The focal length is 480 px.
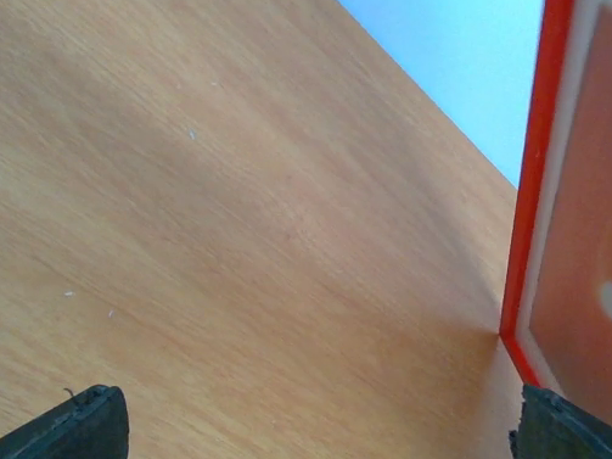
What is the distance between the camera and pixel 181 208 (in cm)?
34.3

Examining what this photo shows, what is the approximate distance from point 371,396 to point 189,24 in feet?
1.142

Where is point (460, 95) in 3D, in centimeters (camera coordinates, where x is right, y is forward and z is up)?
(19.9, 61.1, 17.2)

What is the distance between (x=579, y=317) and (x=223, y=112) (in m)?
0.319

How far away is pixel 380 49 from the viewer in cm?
58.8

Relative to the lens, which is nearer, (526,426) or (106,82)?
(526,426)

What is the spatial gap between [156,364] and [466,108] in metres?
0.507

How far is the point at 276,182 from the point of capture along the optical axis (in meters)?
0.407

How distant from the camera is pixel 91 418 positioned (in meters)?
0.085

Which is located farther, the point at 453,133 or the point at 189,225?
the point at 453,133

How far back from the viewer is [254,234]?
0.373m

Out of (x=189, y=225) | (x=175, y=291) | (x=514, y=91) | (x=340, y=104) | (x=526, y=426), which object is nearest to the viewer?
(x=526, y=426)

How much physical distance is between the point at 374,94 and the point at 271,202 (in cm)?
22.5

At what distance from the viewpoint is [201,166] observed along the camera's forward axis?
1.205 ft

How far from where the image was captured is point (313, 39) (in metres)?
0.515

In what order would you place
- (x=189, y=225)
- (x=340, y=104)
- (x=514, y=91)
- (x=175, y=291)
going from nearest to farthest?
(x=175, y=291) → (x=189, y=225) → (x=340, y=104) → (x=514, y=91)

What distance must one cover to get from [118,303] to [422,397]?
26.8 centimetres

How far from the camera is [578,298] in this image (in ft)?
1.098

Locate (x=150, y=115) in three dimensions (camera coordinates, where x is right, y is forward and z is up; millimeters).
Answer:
(-115, 357, 84)

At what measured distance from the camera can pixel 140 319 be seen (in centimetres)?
29.7

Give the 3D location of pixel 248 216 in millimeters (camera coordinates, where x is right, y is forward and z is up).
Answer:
(-45, 376, 10)

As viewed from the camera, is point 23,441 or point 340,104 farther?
point 340,104

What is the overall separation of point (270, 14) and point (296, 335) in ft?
1.064
